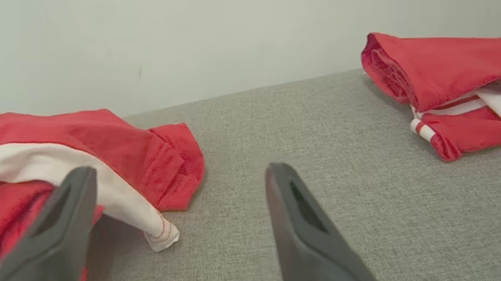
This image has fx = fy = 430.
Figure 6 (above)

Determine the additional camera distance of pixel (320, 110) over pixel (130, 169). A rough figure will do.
Approximately 0.12 metres.

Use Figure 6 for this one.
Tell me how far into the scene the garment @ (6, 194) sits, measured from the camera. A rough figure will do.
Approximately 0.18 metres.

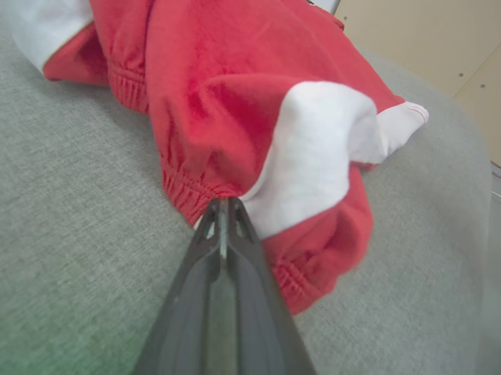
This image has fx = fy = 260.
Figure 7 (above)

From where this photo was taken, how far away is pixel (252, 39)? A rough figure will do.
Approximately 0.12 metres.

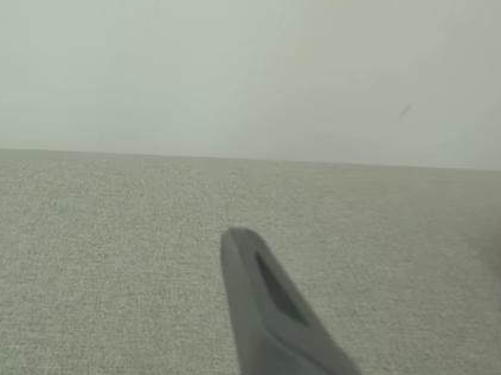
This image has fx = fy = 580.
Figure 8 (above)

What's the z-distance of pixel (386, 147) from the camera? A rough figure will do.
Approximately 0.70 metres.

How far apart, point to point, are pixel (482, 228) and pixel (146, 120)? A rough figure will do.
Approximately 0.35 metres.

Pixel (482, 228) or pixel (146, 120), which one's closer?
Pixel (482, 228).

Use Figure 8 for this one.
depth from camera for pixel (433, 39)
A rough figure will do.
Approximately 0.66 metres.

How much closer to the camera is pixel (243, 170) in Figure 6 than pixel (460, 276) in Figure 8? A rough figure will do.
0.05 metres.

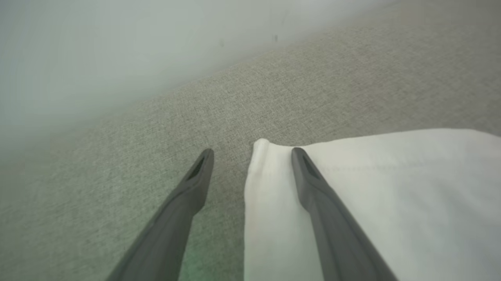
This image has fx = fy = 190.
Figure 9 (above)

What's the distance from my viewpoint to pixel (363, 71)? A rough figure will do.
Approximately 0.14 metres.

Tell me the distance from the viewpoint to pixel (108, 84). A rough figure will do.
Approximately 0.25 metres.

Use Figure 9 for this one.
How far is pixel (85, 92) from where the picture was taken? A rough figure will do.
Approximately 0.24 metres.

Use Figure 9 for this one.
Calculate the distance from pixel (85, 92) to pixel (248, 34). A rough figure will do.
Approximately 0.24 metres.

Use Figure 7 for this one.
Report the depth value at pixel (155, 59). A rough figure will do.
Approximately 0.10 metres.

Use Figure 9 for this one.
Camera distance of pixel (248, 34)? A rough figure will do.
Approximately 0.28 metres.

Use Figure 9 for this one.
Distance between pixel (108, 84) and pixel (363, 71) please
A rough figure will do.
Approximately 0.29 metres.

